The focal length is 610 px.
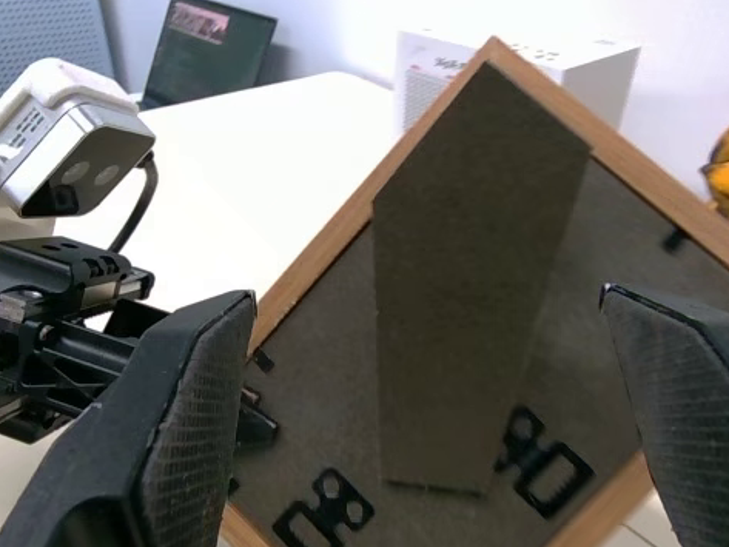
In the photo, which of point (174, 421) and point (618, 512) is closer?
point (174, 421)

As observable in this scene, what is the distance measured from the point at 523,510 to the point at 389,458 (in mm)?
44

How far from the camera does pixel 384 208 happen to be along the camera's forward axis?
18.1 cm

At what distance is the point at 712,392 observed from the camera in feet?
0.237

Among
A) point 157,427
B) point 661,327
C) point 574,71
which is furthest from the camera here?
point 574,71

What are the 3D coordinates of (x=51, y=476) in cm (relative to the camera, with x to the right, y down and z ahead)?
(-3.1, 2.0, 6.1)

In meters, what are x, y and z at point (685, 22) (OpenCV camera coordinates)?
(0.290, -0.227, 0.534)

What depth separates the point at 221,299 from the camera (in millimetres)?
97

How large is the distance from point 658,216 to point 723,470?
120mm

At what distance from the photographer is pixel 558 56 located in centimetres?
45.3

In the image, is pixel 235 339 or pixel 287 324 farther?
pixel 287 324

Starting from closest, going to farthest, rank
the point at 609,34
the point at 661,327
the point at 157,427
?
the point at 157,427, the point at 661,327, the point at 609,34

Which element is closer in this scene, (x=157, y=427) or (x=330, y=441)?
(x=157, y=427)

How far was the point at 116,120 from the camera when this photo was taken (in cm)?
19.9

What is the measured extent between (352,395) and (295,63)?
32.55 inches

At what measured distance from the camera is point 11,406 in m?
0.203

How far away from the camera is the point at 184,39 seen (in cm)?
102.2

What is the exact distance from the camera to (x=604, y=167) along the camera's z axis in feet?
0.583

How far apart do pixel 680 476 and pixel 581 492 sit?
114 mm

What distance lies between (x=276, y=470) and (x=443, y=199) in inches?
4.40

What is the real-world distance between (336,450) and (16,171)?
0.459ft

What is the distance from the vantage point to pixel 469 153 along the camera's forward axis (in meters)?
0.173

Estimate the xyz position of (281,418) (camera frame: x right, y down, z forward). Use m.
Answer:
(-0.029, 0.050, 0.214)
